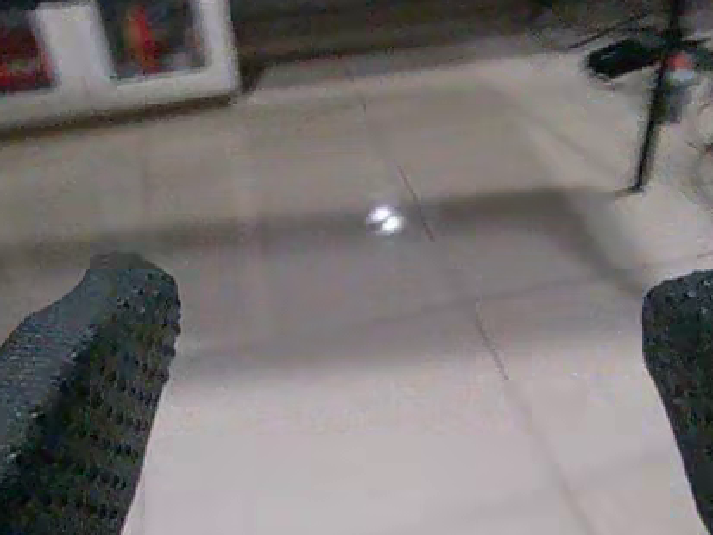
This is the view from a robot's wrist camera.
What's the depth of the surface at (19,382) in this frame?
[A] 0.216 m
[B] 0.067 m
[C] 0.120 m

B

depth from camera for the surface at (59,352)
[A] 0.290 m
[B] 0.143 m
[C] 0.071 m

C

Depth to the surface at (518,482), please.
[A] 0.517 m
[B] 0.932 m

B

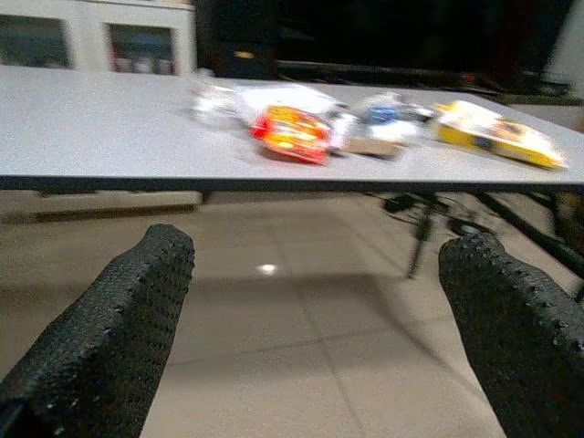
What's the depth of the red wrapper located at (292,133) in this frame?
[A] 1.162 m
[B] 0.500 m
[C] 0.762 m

B

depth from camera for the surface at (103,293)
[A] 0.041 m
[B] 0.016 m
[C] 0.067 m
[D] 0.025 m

C

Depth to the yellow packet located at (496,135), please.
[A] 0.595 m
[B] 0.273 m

A

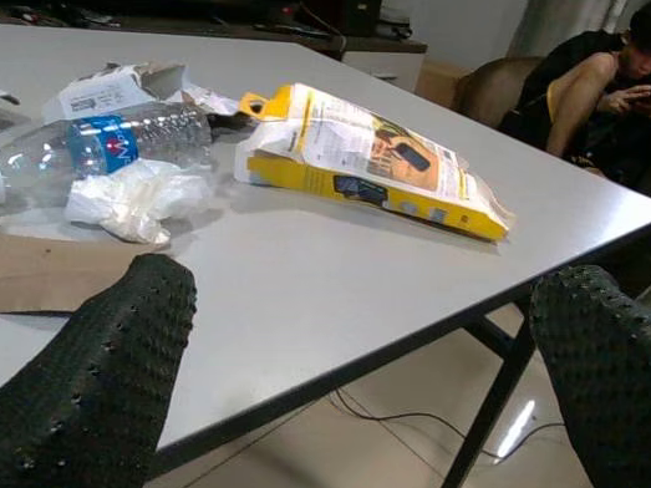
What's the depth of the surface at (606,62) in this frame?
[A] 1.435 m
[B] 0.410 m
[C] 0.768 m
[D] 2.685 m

A

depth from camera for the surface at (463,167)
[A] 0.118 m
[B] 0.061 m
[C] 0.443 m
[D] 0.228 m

C

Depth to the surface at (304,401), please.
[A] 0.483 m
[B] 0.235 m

B

